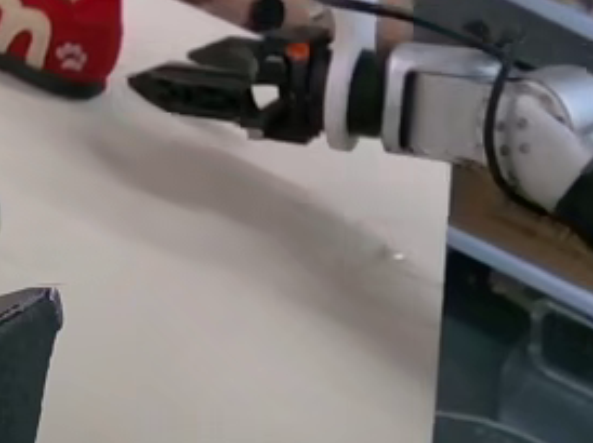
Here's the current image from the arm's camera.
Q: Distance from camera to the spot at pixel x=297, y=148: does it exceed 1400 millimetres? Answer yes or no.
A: no
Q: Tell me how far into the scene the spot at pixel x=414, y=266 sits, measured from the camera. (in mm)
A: 506 millimetres
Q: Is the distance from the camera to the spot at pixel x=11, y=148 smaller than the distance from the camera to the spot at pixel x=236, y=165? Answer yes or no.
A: yes
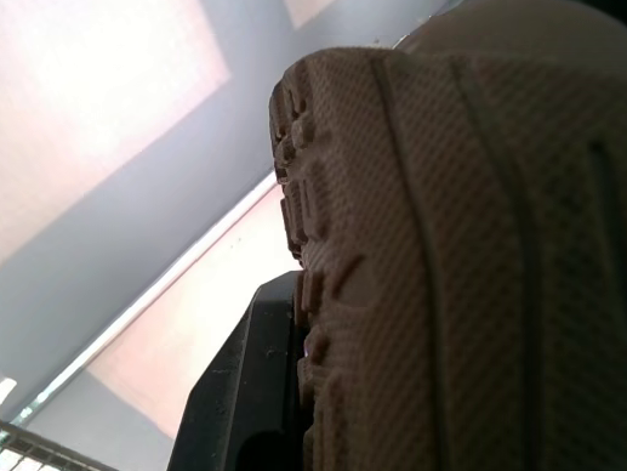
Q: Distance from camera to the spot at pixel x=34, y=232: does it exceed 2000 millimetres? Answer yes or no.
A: no
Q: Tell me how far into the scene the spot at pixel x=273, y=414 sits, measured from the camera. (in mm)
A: 64 millimetres
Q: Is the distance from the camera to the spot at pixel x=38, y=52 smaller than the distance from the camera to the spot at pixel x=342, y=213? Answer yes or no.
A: no
